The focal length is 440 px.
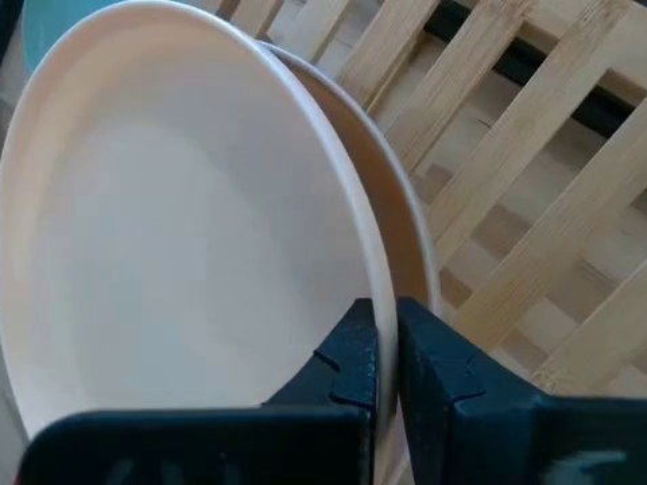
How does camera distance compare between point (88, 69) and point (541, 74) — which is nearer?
point (541, 74)

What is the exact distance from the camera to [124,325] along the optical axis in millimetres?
180

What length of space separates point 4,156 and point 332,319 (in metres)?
0.152

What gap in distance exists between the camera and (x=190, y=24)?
126mm

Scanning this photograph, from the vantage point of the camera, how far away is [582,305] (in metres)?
0.263

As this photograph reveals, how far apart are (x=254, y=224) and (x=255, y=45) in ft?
0.179

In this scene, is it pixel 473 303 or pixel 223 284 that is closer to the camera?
pixel 473 303

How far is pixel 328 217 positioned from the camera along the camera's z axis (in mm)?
119

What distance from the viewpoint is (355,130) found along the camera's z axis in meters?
0.124

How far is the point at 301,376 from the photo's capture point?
6.7 cm

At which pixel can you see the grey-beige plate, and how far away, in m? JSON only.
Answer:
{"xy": [415, 229], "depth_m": 0.120}

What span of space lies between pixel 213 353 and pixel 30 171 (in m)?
0.110

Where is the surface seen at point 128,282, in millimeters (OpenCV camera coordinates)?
(-78, 16, 178)

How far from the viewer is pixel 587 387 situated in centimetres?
11.5

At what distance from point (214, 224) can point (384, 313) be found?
83 millimetres

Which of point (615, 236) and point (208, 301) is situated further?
point (615, 236)

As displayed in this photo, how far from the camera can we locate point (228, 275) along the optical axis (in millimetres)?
152

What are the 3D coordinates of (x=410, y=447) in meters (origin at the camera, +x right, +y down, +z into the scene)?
(0.017, 0.040, 0.084)
